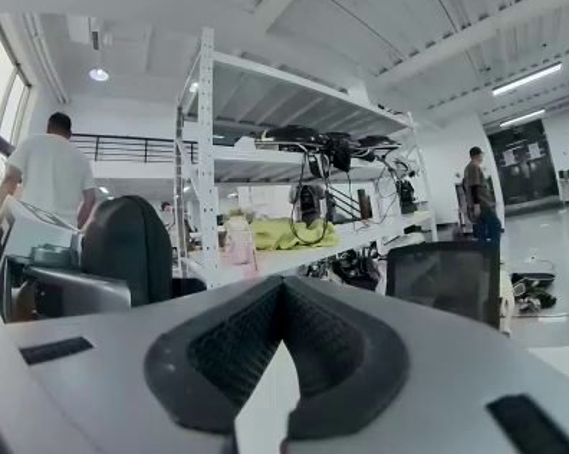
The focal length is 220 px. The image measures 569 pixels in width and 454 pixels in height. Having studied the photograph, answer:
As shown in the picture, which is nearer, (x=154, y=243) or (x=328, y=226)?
(x=154, y=243)

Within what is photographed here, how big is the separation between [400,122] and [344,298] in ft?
6.574

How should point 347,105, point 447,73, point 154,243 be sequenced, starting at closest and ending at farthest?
1. point 154,243
2. point 347,105
3. point 447,73

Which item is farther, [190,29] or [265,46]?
[265,46]

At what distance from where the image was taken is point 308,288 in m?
0.102

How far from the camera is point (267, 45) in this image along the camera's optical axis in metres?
1.672

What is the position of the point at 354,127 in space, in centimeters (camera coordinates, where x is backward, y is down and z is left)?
(-163.1, -80.9, -59.1)

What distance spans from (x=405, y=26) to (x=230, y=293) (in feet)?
9.033

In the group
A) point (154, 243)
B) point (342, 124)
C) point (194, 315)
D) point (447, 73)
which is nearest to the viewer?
point (194, 315)

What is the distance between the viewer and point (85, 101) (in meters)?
3.533

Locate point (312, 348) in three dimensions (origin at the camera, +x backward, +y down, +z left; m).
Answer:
(-0.096, 0.055, -0.012)

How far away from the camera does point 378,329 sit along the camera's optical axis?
0.224 ft

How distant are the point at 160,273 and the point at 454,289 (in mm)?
988

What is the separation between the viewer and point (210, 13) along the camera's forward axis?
120.5 cm

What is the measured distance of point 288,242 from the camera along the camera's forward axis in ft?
3.254

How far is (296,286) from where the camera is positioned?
0.342ft

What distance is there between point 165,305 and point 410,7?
2.605m

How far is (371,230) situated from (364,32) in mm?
1999

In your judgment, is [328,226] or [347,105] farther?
[347,105]

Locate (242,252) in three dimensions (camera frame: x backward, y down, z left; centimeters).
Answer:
(-77.3, 9.0, 14.7)

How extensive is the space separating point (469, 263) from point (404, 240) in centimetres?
116.2

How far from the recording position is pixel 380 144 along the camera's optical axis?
1.408 metres

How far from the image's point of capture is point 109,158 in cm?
414.1
